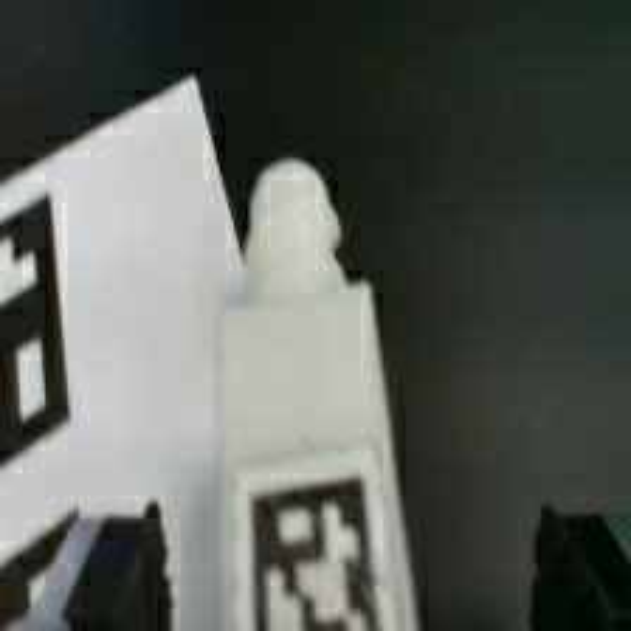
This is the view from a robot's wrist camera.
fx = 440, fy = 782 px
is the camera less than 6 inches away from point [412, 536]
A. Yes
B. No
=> A
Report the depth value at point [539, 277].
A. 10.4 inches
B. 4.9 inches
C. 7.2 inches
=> B
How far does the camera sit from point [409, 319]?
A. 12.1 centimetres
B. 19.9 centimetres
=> A
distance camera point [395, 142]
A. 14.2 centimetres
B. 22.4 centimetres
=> A
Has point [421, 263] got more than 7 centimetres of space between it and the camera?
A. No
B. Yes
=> B
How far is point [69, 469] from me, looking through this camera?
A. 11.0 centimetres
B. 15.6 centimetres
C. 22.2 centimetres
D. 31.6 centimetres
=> A
